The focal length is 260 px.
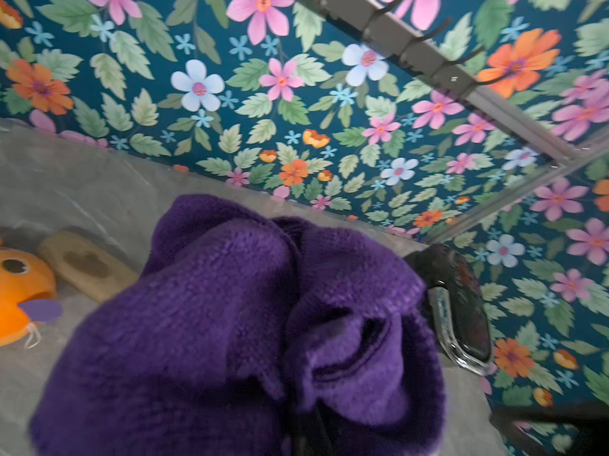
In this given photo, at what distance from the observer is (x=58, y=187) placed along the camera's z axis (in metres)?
0.411

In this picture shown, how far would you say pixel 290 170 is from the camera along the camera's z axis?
62.7cm

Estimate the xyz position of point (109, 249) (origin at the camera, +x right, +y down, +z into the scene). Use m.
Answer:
(-0.331, 0.034, 0.406)

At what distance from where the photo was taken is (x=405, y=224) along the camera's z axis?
885 mm

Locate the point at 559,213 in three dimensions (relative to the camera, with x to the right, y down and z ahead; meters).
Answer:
(0.640, -0.035, 0.701)

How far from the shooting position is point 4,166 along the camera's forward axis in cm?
38.5

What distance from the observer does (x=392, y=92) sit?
511 millimetres

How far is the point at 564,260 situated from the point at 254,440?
35.22 inches

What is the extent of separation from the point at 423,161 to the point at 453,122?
0.344ft

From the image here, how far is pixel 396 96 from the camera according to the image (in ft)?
1.698

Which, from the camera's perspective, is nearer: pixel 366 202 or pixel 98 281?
pixel 98 281

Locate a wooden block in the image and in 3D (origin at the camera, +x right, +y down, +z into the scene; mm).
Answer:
(87, 264), at (-319, 50, 349)

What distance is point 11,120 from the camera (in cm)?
42.5

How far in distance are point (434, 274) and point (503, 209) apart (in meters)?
0.539

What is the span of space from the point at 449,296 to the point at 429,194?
1.425 feet

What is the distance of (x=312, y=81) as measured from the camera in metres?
0.470

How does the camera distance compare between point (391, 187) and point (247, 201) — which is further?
point (391, 187)

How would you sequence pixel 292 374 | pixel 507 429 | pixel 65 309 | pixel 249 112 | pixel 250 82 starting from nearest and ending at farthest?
pixel 292 374 → pixel 507 429 → pixel 65 309 → pixel 250 82 → pixel 249 112
